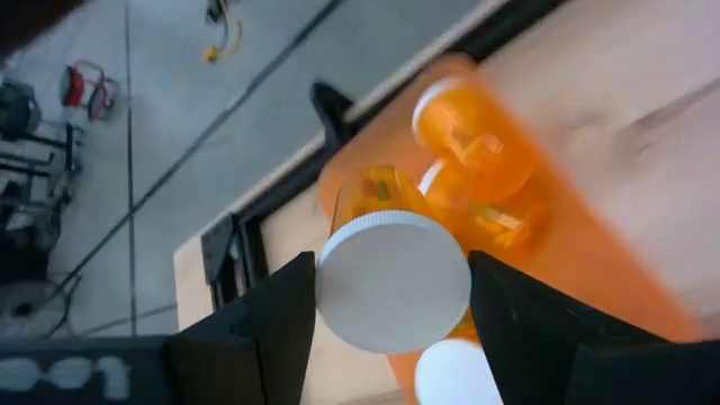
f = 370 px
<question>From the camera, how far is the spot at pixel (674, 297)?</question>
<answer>about 0.18 m</answer>
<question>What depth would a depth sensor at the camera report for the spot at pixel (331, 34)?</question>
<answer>about 1.80 m</answer>
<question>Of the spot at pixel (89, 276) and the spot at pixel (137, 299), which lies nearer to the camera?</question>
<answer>the spot at pixel (137, 299)</answer>
